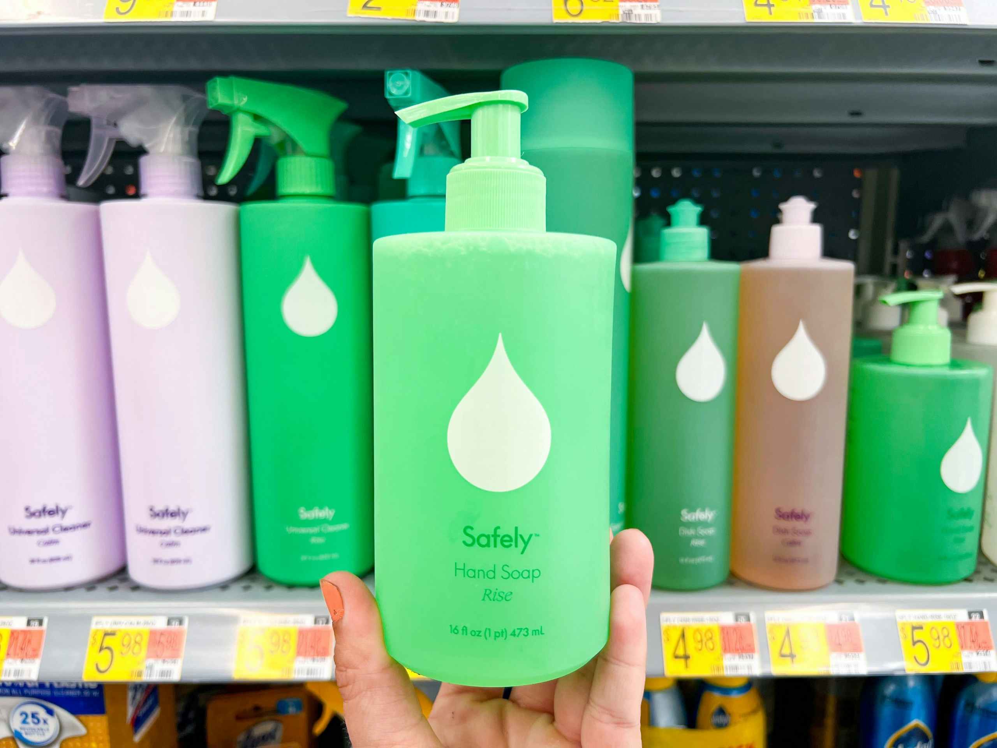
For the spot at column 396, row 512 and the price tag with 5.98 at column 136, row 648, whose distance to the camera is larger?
The price tag with 5.98 at column 136, row 648 is more distant.
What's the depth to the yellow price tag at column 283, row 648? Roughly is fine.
Approximately 459 mm.
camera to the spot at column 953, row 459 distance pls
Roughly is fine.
Approximately 474 mm.
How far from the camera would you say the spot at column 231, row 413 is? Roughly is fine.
About 480 mm.
